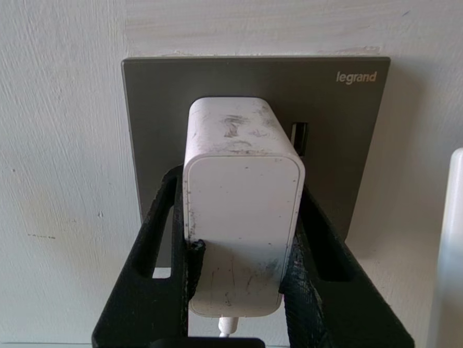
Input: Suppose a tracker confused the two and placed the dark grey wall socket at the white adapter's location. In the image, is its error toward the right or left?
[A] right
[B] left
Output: [B] left
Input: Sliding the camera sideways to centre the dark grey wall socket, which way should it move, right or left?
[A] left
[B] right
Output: [B] right
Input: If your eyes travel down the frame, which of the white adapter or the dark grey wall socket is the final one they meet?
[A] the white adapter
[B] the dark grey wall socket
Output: [A] the white adapter
